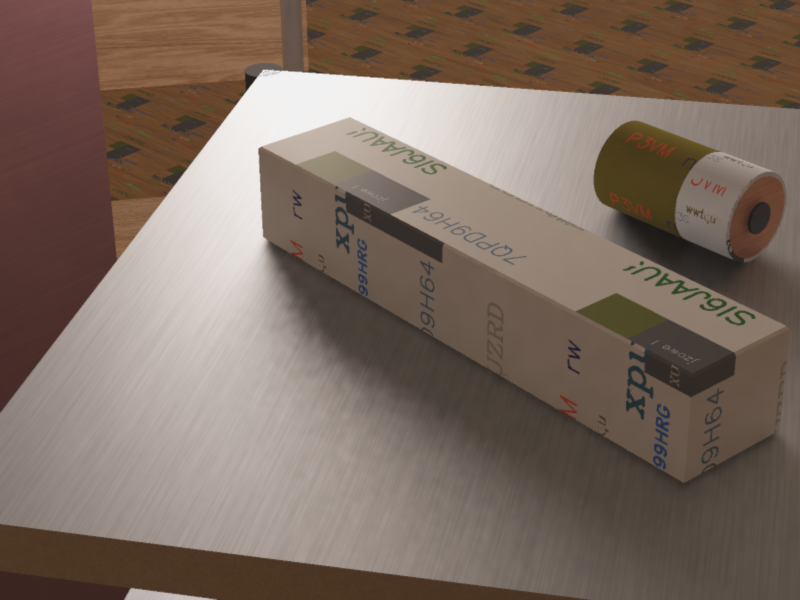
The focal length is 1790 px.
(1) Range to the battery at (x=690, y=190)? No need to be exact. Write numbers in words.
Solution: Six hundred eleven millimetres.
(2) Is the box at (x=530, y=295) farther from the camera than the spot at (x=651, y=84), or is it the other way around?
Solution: The spot at (x=651, y=84).
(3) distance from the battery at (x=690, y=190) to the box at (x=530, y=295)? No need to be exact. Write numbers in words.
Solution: One hundred nine millimetres.
